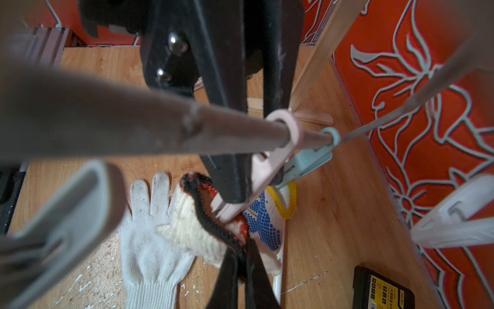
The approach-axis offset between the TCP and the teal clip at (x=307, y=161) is 5.4 centimeters.
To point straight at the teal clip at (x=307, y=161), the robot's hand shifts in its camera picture up.
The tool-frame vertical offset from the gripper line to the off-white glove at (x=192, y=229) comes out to 1.4 centimeters up.
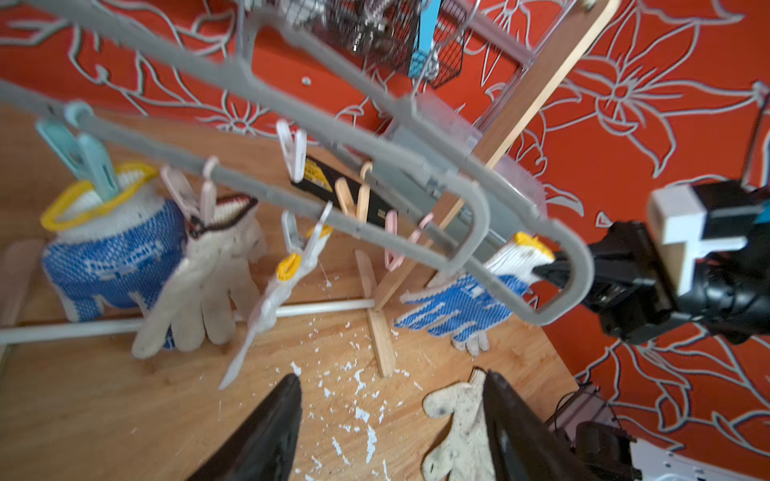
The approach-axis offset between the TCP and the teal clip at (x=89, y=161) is 12.0 centimeters.
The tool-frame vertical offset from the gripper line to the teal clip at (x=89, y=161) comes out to 4.6 centimeters up.
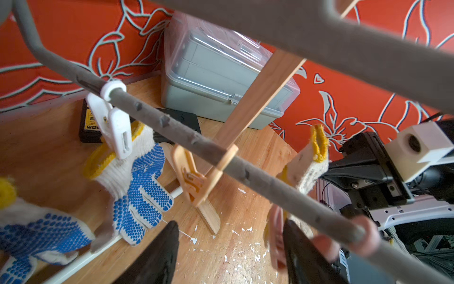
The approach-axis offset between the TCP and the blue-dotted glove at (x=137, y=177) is 10.7 centimeters.
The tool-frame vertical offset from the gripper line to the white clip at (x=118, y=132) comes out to 3.1 centimeters up.
